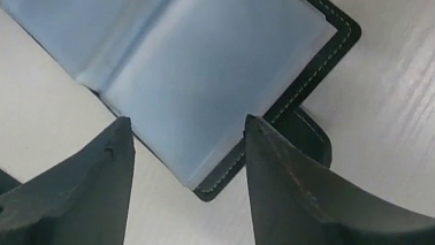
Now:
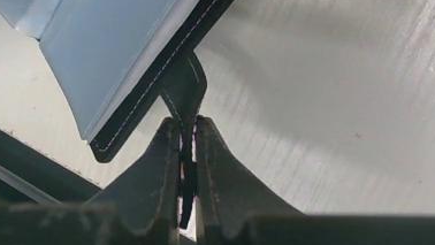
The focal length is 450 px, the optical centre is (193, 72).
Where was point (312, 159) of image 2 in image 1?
out of view
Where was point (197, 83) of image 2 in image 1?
moved
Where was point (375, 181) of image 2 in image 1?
out of view
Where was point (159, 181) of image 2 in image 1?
on the gripper
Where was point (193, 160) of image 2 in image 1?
on the gripper
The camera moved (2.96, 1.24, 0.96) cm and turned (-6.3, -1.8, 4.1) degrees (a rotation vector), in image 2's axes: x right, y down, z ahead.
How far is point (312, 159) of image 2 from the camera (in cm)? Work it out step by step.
In image 1: out of view, so can't triangulate
Depth by eye: about 18.2 cm
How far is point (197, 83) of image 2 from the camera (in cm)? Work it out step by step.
In image 1: it moved, so can't triangulate
Depth by eye: about 15.6 cm
